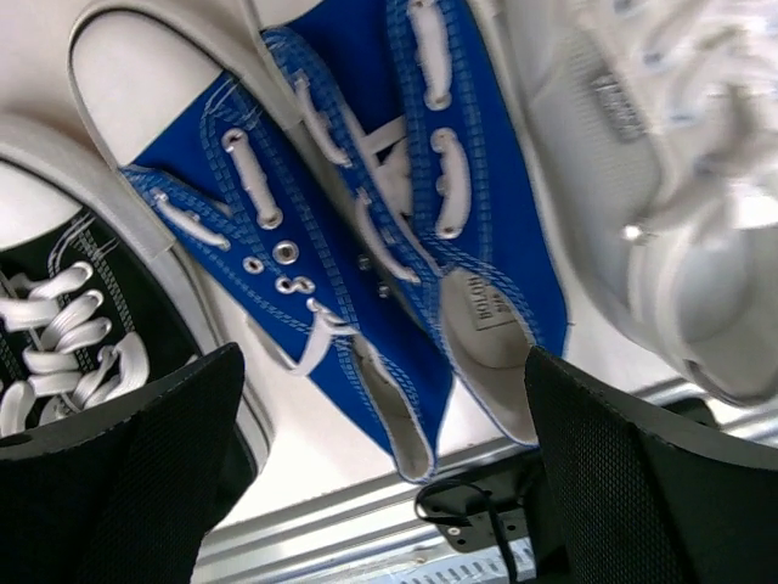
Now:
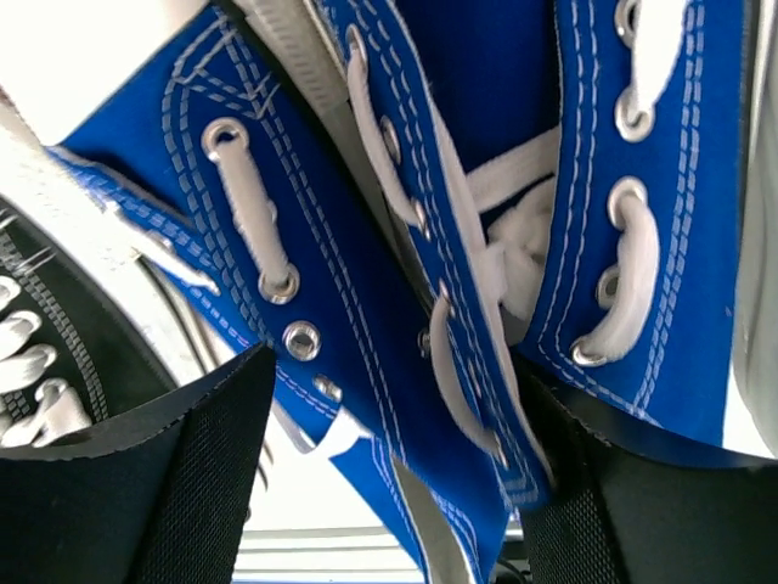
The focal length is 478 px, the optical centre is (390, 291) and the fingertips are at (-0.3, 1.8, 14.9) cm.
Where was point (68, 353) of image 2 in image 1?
[120, 324]
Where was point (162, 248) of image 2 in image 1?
[192, 222]
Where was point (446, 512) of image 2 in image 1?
[391, 370]
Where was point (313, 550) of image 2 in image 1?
[311, 527]
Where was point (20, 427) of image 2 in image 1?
[87, 379]
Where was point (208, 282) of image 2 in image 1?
[222, 241]
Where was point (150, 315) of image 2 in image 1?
[177, 290]
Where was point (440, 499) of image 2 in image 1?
[386, 359]
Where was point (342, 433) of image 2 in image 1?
[316, 345]
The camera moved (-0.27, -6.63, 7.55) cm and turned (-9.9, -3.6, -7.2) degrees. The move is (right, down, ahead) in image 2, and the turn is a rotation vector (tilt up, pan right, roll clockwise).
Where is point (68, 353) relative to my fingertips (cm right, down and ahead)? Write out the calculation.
In image 1: (120, 324)
Lens distortion: small
Corrected for the turn = (120, 324) rotated by (9.9, 3.6, 7.2) degrees = (159, 210)
Shift in y = 210 − 353 = -143 px
Pixels from centre = 210 − 291 = -81 px
Depth = (focal length × move down − pixels from centre × move ahead) / shift = (478 × (-6.63) − (-81) × 7.55) / (-143) = (-3169.14 − (-611.55)) / (-143) = -2557.59 / (-143) = 17.9 cm
Right of the camera ≈ -12.2 cm
Down from the camera ≈ 2.4 cm
Offset = (right, down, depth) − fingertips = (-12.2, 2.4, 17.9) − (-0.3, 1.8, 14.9) = (-11.9, 0.6, 3.0) cm
Would closing now pinch that exact spot? no
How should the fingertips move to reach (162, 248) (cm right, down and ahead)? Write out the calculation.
In image 1: (192, 222)
Lens distortion: small
Corrected for the turn = (192, 222) rotated by (9.9, 3.6, 7.2) degrees = (234, 114)
Shift in y = 114 − 248 = -134 px
Pixels from centre = 114 − 291 = -177 px
Depth = (focal length × move down − pixels from centre × move ahead) / shift = (478 × (-6.63) − (-177) × 7.55) / (-134) = (-3169.14 − (-1336.35)) / (-134) = -1832.79 / (-134) = 13.7 cm
Right of the camera = (x − centre x) × depth / focal length = (162 − 390) × 13.7 / 478 = -6.5 cm
Down from the camera = (y − centre y) × depth / focal length = (248 − 291) × 13.7 / 478 = -1.2 cm
Offset = (right, down, depth) − fingertips = (-6.5, -1.2, 13.7) − (-0.3, 1.8, 14.9) = (-6.2, -3.0, -1.2) cm
Would closing now pinch that exact spot? no
